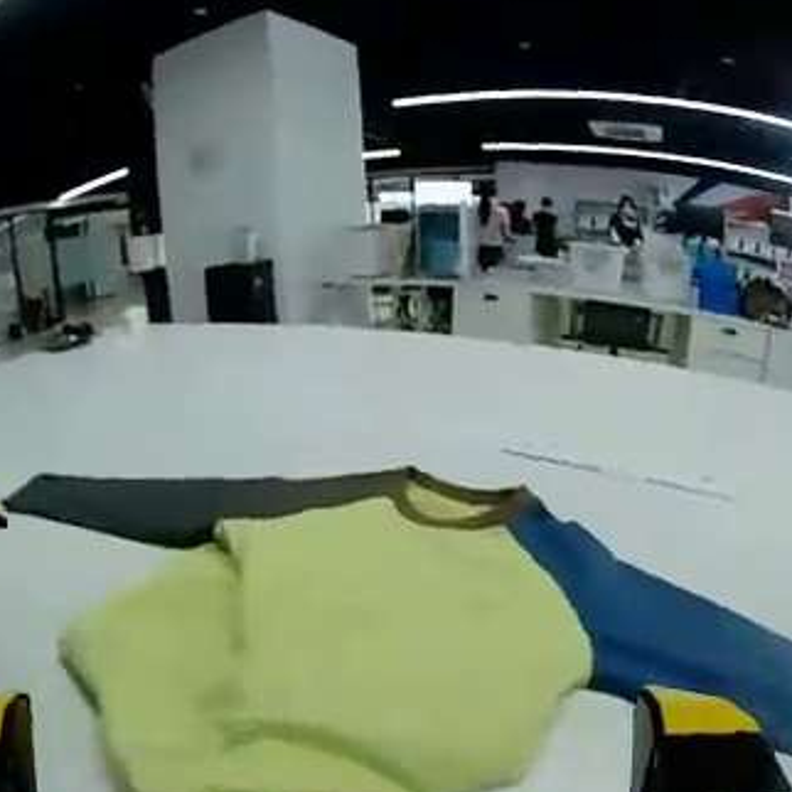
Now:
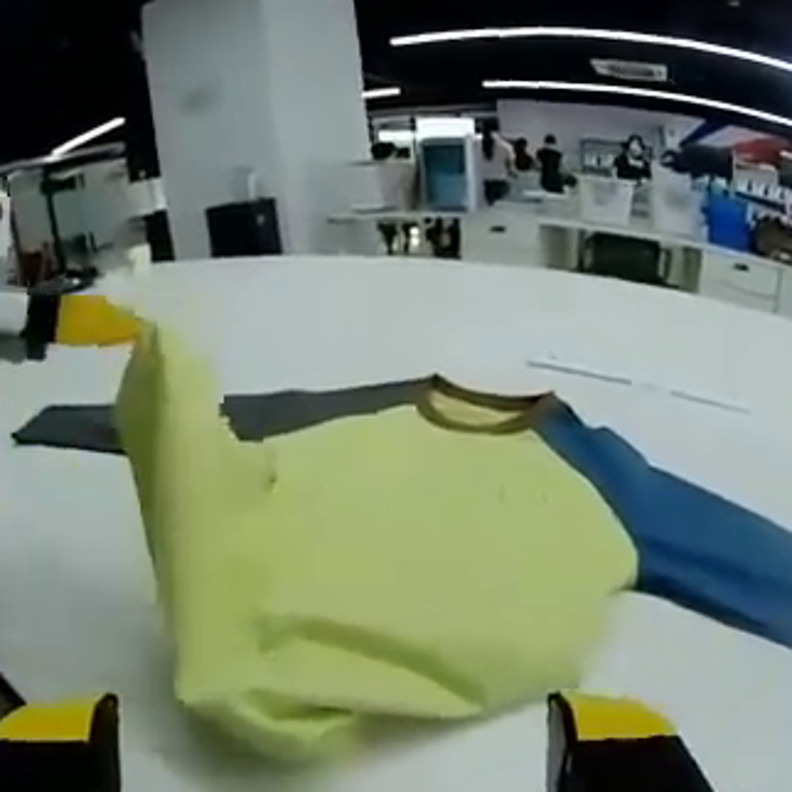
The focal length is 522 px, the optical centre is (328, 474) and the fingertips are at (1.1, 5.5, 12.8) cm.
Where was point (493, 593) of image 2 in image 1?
[446, 695]
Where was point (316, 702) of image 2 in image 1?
out of view
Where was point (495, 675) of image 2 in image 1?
[440, 771]
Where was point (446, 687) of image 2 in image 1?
[395, 782]
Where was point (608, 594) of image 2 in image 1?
[561, 692]
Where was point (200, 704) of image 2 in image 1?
out of view
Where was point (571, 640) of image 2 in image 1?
[520, 738]
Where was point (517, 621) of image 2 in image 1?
[467, 721]
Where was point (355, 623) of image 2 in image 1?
[313, 721]
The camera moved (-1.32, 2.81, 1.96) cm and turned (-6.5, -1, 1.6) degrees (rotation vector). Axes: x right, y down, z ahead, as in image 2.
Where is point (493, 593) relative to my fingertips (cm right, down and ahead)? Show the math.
Match in image 1: (446, 695)
Lens distortion: large, but it has little effect on this depth
With the camera's turn undone = (446, 695) rotated by (6.5, 1, -1.6) degrees = (456, 626)
Shift in x = 456 - 493 = -37 px
Pixels from centre = 456 - 328 = 128 px
Depth = (focal length × move right - pixels from centre × move ahead) / shift = (522 × (-1.32) - 128 × 1.96) / (-37) = (-689.04 - 250.88) / (-37) = -939.92 / (-37) = 25.4 cm
Right of the camera ≈ 8.5 cm
Down from the camera ≈ 6.1 cm
From the fingertips = (right, down, depth) - fingertips = (8.5, 6.1, 25.4) - (1.1, 5.5, 12.8) = (7.4, 0.6, 12.6) cm
Between the fingers? no
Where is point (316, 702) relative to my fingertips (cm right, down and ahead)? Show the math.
Match in image 1: out of view, so can't triangulate
Depth ≈ 20.5 cm
Right of the camera ≈ -0.5 cm
Down from the camera ≈ 9.6 cm
From the fingertips = (right, down, depth) - fingertips = (-0.5, 9.6, 20.5) - (1.1, 5.5, 12.8) = (-1.6, 4.1, 7.7) cm
Between the fingers? no
